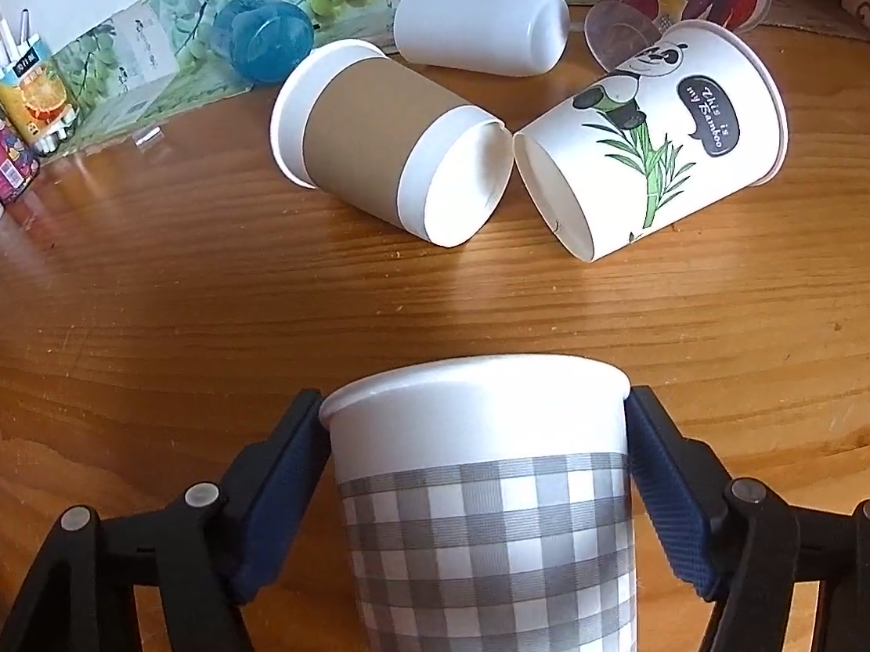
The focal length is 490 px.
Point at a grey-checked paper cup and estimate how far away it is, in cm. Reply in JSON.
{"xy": [482, 538], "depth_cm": 7.0}
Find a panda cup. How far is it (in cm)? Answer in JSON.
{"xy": [658, 139], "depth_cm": 13.7}
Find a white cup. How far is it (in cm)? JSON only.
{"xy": [479, 25], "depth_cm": 23.5}
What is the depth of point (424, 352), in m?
0.16
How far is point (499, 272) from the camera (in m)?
0.18
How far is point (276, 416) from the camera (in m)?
0.15
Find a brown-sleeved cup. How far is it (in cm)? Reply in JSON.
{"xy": [384, 149], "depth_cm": 16.5}
